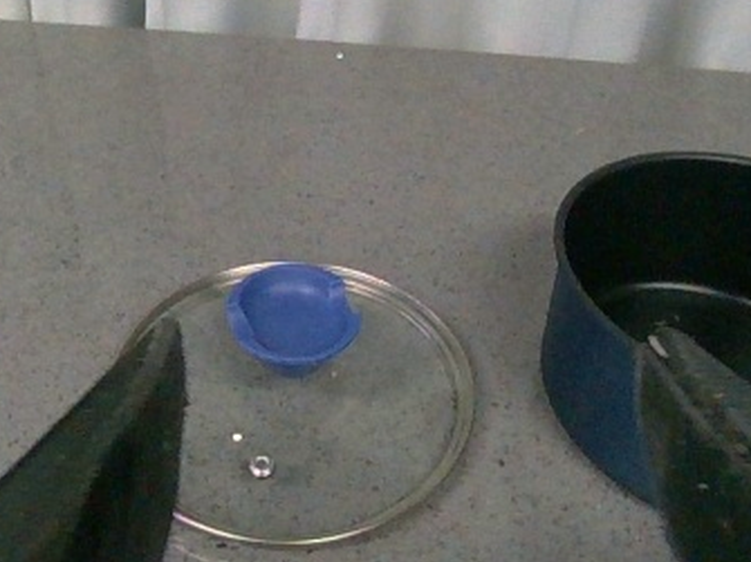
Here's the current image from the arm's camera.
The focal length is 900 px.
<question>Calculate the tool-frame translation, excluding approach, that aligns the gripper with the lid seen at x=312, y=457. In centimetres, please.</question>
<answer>Left 1 centimetre, down 23 centimetres</answer>
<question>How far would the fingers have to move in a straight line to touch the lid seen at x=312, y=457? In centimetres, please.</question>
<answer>About 30 centimetres</answer>
